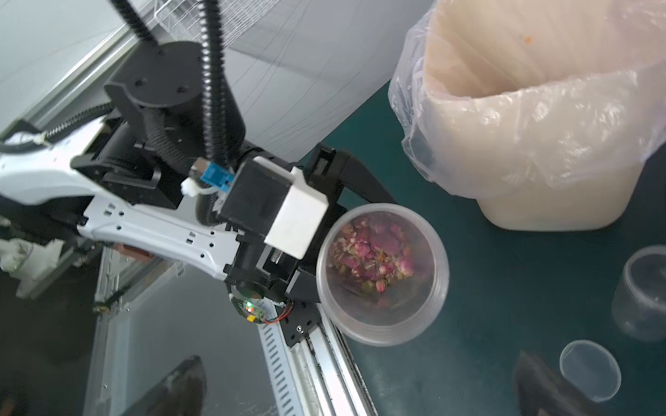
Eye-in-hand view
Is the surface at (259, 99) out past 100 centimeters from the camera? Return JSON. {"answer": false}
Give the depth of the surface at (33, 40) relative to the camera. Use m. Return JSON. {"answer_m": 0.523}
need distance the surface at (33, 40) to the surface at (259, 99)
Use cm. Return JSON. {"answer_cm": 35.9}
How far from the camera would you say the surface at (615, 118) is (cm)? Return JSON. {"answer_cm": 20.8}
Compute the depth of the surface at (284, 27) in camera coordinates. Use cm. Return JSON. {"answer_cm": 63.7}
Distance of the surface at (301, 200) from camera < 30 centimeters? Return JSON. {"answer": true}
